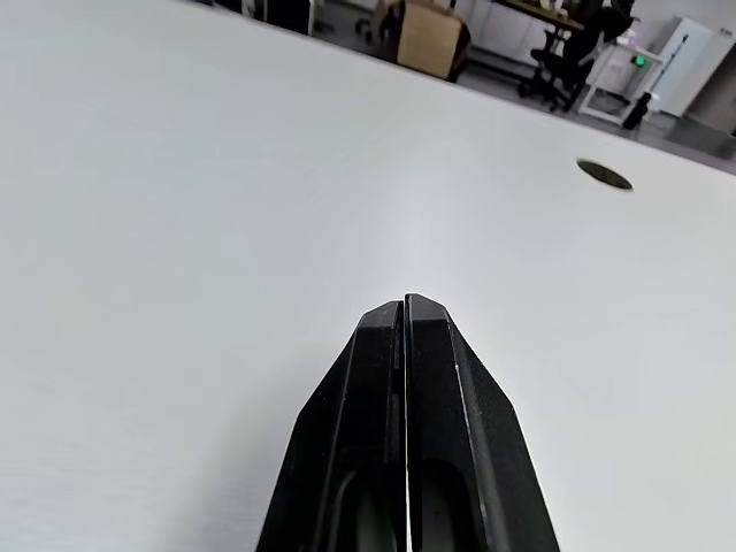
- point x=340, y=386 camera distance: 0.065m
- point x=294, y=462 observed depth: 0.058m
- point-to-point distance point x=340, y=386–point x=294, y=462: 0.015m
